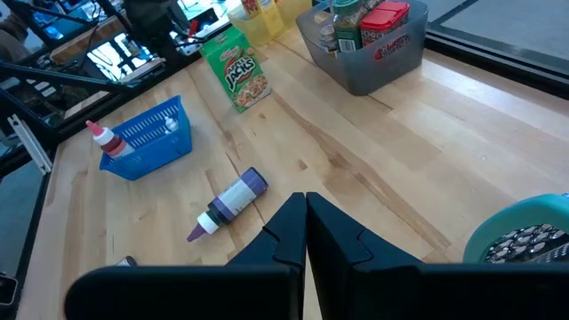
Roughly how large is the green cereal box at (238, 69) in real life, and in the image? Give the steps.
True span ≈ 12.5 cm
Endpoints: (218, 35), (257, 100)
Span in pixels = √((257 - 218)² + (100 - 35)²) = 76 px
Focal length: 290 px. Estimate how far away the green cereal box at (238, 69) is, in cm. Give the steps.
Depth = focal length · true span / span in pixels = 290 · 12.5 / 76 = 47.7 cm
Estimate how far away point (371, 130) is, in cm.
39.0
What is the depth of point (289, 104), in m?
0.490
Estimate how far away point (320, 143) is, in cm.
40.7
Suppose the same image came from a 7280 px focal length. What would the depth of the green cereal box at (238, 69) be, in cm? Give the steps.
Depth = focal length · true span / span in pixels = 7280 · 12.5 / 76 = 1197.4 cm
